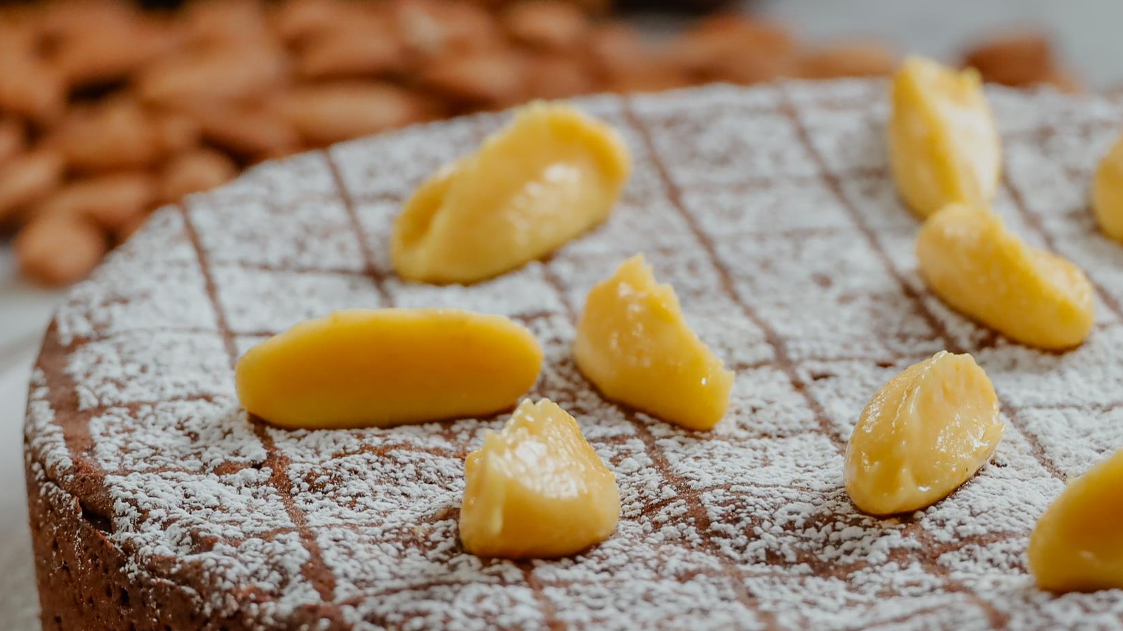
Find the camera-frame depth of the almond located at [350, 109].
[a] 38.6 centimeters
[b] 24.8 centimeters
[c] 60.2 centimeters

[a]

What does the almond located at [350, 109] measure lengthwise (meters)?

0.022 meters

